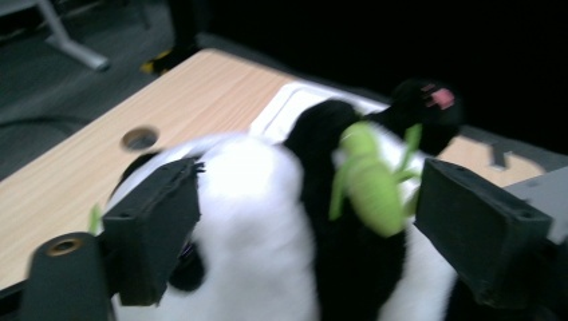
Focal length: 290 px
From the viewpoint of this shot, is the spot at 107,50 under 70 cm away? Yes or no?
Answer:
no
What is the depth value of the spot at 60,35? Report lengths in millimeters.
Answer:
Maybe 1646 mm.
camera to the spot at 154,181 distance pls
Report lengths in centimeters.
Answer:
The camera is 8.1 cm from the spot at 154,181.
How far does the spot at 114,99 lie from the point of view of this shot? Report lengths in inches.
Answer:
About 56.6 in from the camera.
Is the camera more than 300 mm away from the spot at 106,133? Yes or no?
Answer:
yes
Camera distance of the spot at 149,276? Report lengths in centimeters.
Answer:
It's roughly 6.7 cm from the lens.
